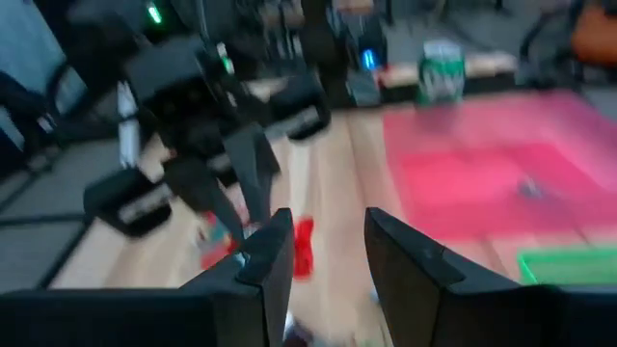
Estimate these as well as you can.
How far apart sideways are the gripper tips and the green basket seen at (579, 265), and in what direction (centimetres)? Roughly is fine.
Answer: Right: 21 centimeters
How far ahead of the fingertips is the green basket seen at (579, 265), measured along the gripper's pointing direction (centimetres)? Roughly is fine.
Answer: 12 centimeters
how about the green basket seen at (579, 265), up or down from the gripper's centerline in the gripper cam?
Answer: Down
